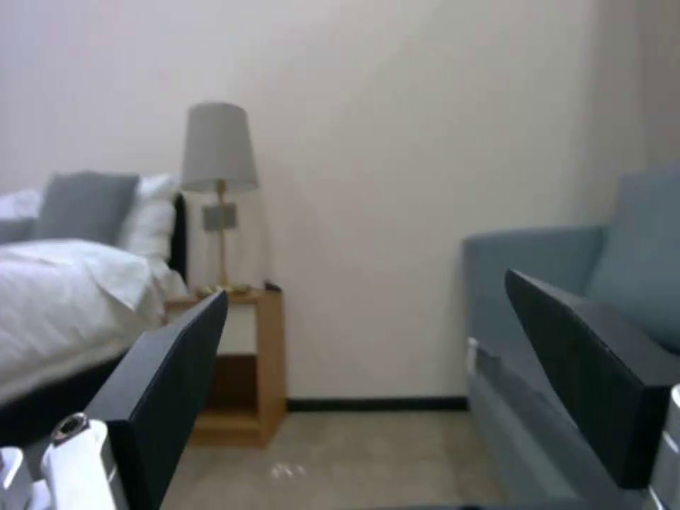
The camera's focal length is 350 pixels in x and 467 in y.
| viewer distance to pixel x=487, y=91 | 1.54 m. |
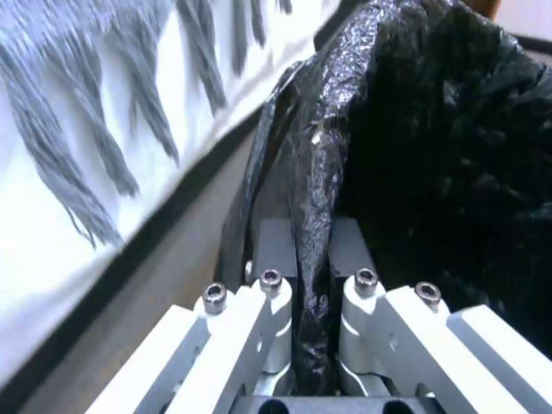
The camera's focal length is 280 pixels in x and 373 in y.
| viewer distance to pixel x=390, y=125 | 0.17 m. |
